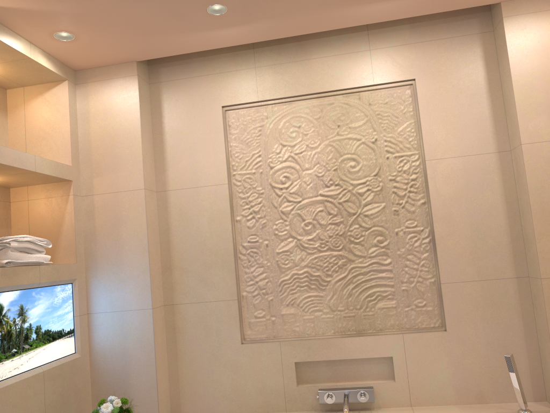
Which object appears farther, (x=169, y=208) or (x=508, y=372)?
(x=169, y=208)

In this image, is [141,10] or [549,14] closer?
[141,10]

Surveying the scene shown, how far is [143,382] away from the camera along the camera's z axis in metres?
2.48

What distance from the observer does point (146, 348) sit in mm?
2498

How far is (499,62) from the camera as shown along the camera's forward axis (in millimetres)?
2460

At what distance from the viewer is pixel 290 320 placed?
2.56 meters

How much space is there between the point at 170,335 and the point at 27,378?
76 centimetres

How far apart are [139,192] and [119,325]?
0.71m

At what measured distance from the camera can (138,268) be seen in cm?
254

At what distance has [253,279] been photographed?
262cm

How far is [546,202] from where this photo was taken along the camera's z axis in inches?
88.4

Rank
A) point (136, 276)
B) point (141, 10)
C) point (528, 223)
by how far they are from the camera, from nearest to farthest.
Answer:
point (141, 10) < point (528, 223) < point (136, 276)

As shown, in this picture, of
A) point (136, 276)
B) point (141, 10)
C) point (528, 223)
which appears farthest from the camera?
point (136, 276)

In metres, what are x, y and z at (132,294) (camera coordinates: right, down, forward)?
(-0.76, 0.47, 2.54)

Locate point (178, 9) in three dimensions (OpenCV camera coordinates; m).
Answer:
(-0.44, -0.89, 2.16)

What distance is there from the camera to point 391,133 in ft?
8.42

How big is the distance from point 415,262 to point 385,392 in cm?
68

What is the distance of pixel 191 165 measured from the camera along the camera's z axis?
2.70m

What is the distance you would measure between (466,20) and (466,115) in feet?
1.69

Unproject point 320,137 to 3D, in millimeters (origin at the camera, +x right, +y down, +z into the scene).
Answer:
(253, -377, 2623)

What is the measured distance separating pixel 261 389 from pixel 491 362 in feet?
3.86

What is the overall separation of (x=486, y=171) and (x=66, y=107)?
2.26 m
